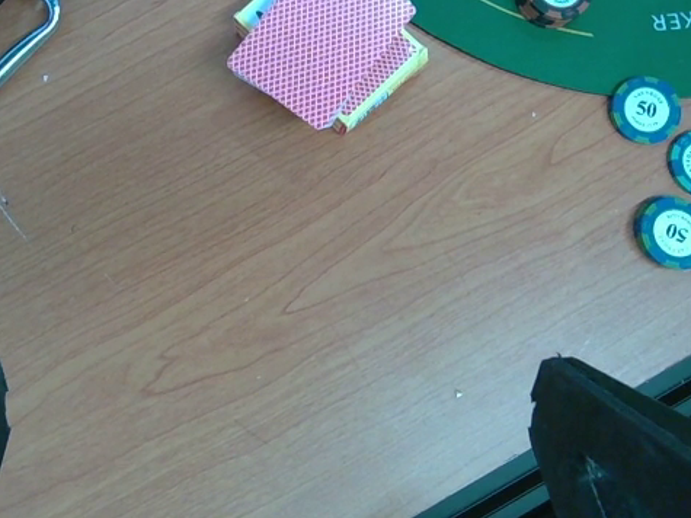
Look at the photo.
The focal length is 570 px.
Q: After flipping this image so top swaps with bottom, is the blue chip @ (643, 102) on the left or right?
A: Right
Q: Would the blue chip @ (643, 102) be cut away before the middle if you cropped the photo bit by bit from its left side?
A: No
